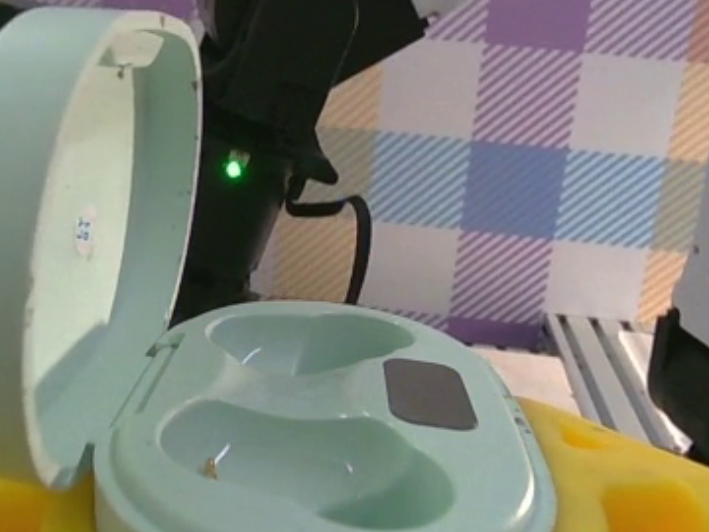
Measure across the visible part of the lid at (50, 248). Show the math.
True span ≈ 3.8 cm
Edges: (7, 475), (96, 13)
Span in pixels = √((96 − 7)² + (475 − 13)²) = 470 px
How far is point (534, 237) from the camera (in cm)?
72.7
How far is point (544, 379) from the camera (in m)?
0.623
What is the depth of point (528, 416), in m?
0.082
